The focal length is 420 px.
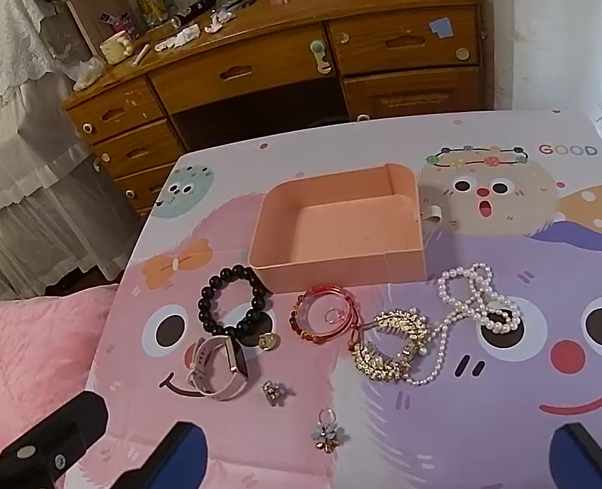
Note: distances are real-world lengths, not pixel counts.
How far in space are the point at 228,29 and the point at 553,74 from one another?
765 millimetres

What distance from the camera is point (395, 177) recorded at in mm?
467

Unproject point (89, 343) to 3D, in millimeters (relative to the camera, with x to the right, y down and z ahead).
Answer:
(-405, 167, 706)

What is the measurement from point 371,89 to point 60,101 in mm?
1018

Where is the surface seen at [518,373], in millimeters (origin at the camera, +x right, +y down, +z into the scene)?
(183, 107, 311)

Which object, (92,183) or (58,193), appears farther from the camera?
(92,183)

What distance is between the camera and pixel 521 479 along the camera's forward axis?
254 mm

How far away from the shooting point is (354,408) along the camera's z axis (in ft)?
1.120

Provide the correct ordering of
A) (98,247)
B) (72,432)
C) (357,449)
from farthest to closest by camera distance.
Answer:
1. (98,247)
2. (357,449)
3. (72,432)

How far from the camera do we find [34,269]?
1.580 metres

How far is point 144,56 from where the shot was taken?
1.066 m

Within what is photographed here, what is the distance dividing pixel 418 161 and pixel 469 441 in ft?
1.154

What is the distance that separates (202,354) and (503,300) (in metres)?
0.304

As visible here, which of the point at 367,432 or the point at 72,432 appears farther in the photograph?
the point at 367,432

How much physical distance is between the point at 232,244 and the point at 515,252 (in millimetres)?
332

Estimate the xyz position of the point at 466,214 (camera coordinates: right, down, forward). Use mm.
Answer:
(182, -37, 441)

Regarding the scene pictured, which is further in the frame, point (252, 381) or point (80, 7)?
point (80, 7)

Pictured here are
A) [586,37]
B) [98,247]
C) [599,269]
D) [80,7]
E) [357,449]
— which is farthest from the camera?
[98,247]

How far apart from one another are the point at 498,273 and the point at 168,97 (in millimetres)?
1001

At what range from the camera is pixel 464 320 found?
360mm

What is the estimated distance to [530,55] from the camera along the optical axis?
520mm

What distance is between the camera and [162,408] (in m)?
0.406

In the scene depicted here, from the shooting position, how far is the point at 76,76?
1.106 metres
